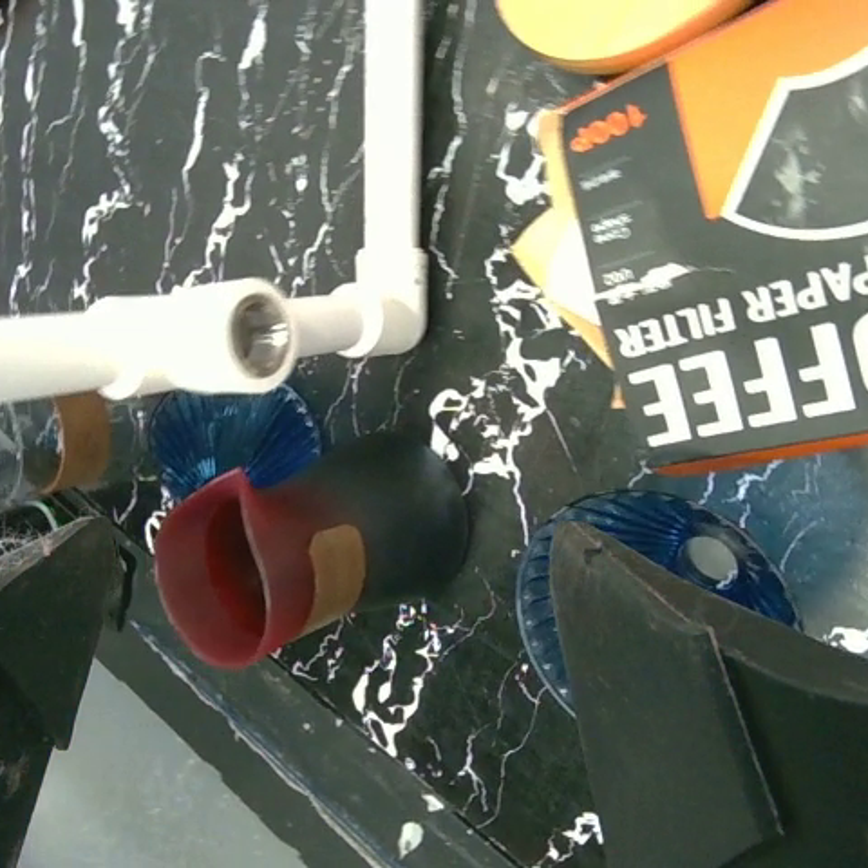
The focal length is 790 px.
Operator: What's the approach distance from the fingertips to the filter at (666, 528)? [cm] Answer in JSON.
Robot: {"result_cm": 7.7}
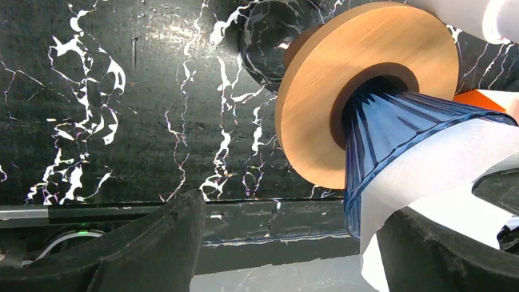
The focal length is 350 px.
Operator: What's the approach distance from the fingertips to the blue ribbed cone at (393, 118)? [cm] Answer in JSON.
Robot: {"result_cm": 3.2}
